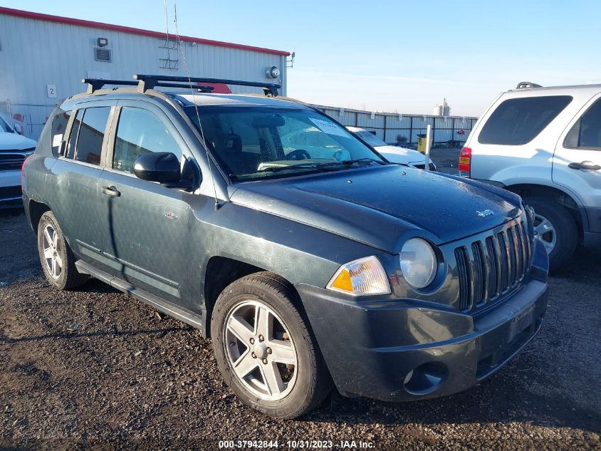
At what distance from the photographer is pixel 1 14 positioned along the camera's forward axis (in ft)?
45.5

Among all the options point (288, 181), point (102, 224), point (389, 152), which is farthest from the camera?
point (389, 152)

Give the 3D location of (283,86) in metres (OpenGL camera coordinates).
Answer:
(-0.76, 6.02, -22.05)

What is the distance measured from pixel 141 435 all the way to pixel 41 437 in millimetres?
532

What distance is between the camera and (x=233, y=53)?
64.9 ft

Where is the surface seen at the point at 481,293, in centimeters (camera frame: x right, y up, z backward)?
(95, -35, -267)

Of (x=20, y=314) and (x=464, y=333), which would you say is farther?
(x=20, y=314)

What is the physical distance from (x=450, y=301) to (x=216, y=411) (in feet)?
4.89

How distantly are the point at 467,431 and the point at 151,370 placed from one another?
2028 millimetres

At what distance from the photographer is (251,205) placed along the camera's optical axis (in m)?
2.89

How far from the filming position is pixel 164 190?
3.36 metres

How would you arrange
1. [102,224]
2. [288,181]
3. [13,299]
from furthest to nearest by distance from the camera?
[13,299] → [102,224] → [288,181]

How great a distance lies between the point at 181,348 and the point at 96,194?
4.44 ft

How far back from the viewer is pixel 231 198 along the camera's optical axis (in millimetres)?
2990

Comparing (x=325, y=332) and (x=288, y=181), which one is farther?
(x=288, y=181)

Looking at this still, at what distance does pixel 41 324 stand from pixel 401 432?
3039 mm

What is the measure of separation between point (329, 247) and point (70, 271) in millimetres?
3178

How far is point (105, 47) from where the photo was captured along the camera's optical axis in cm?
1601

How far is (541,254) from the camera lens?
3.48m

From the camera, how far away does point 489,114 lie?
5.96 m

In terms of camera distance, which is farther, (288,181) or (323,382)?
(288,181)

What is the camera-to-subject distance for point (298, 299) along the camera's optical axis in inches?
103

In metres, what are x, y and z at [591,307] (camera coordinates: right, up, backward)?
(2.58, -0.73, -4.52)
